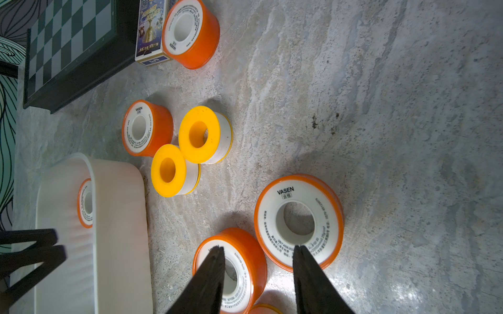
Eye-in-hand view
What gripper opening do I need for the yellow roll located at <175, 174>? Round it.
2 in
